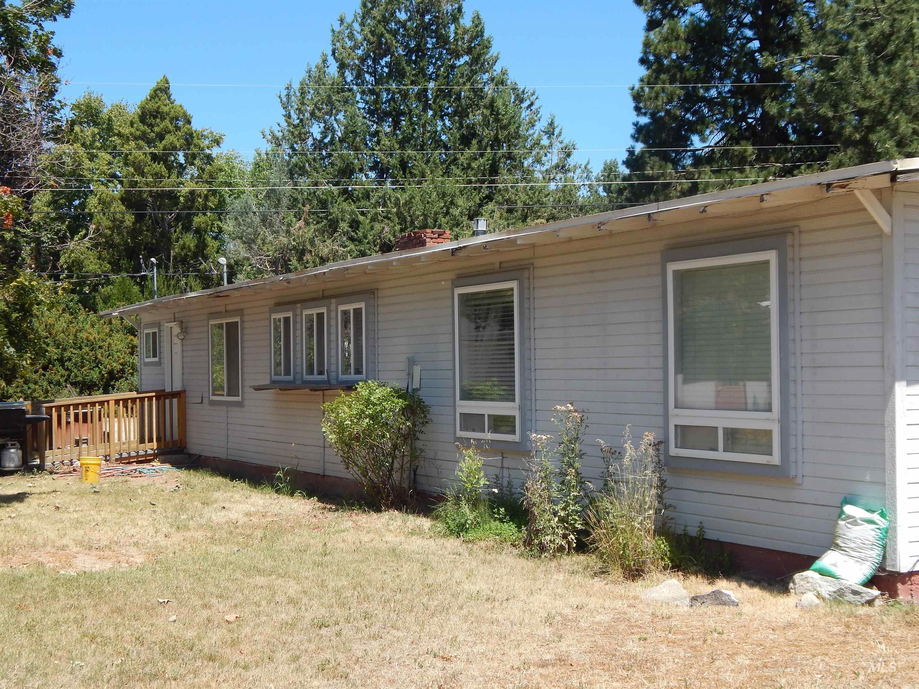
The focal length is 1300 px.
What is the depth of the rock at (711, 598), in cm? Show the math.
Edge pixels: (689, 599), (737, 598)
Real span ≈ 30.4 cm
Span in pixels = √((737 − 689)² + (599 − 598)²) = 48 px
Distance from the camera = focal length × real span / span in pixels = 1300 × 30.4 / 48 = 823.3 cm
